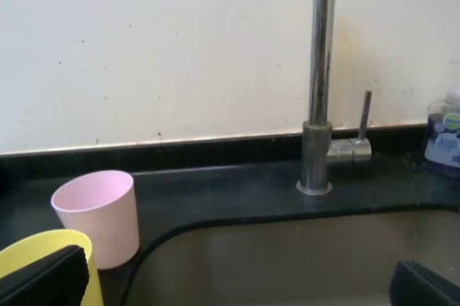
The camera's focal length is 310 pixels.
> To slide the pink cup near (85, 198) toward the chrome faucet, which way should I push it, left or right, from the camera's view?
right
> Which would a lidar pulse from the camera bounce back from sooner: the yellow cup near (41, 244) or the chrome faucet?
the yellow cup
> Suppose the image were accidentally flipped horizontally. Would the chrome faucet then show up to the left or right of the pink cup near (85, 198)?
left
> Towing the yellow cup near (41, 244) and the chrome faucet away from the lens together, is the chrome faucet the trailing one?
no
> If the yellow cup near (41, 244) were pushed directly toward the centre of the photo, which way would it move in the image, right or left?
right
